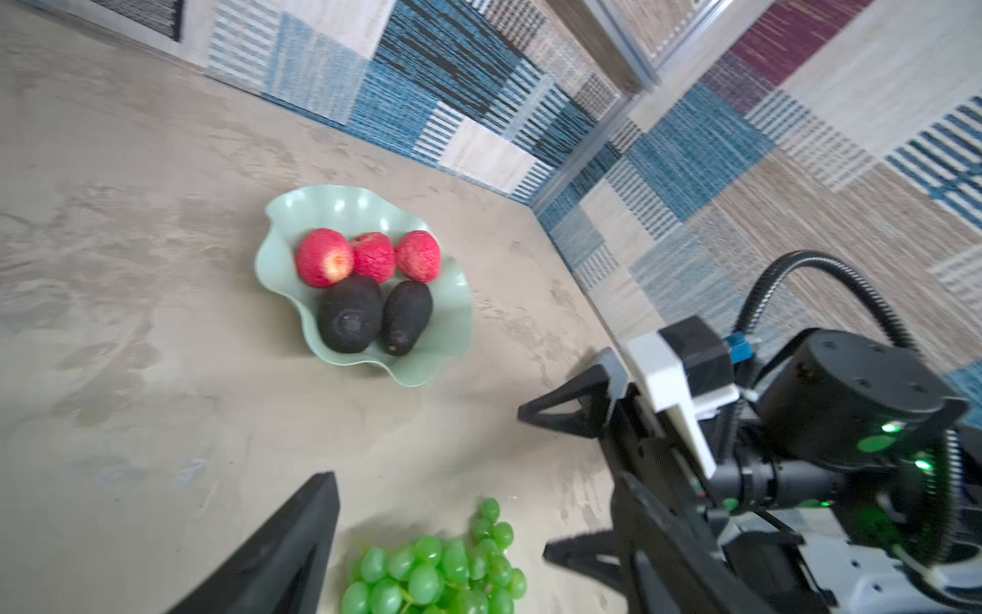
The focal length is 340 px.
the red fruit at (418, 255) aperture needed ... 0.051 m
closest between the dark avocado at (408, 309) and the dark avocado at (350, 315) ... the dark avocado at (350, 315)
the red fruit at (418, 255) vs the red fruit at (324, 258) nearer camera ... the red fruit at (324, 258)
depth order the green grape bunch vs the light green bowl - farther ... the light green bowl
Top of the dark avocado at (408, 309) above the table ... 0.055 m
